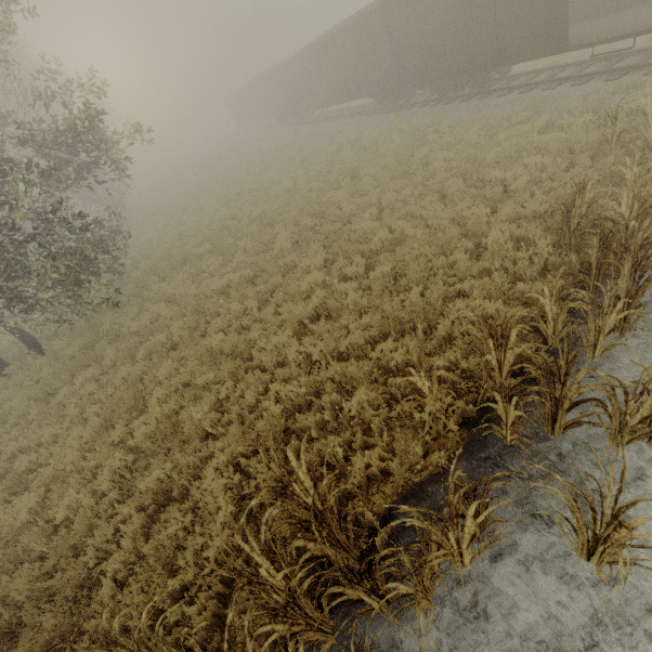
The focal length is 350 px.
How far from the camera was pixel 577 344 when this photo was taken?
5.23m

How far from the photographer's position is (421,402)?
508 cm

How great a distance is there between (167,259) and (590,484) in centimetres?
1769

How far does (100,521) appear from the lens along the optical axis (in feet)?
19.1

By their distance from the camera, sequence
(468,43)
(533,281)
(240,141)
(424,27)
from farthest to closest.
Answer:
(240,141)
(424,27)
(468,43)
(533,281)

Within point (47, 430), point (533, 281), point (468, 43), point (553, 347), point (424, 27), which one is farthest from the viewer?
point (424, 27)

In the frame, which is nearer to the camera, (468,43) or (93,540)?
(93,540)

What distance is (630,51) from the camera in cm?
1113

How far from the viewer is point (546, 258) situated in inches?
263

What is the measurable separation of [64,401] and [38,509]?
3.32 meters

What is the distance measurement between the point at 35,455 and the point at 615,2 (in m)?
22.1

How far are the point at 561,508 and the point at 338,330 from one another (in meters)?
4.62

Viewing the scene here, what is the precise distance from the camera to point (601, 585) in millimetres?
3421

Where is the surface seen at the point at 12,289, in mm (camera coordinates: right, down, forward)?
(-8841, -1041, 9905)

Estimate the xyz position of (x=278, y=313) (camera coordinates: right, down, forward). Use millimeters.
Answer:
(-1268, -353, 9399)

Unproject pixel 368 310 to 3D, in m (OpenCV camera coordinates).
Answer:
(0.92, -0.35, 7.36)

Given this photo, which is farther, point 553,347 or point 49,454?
point 49,454

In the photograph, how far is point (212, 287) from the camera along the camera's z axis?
11.4 metres

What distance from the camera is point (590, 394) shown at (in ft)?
15.3

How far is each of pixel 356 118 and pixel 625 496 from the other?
82.2ft

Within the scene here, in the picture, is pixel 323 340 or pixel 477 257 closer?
pixel 323 340

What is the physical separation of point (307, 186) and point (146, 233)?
13.1 m

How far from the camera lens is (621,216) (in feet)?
16.4
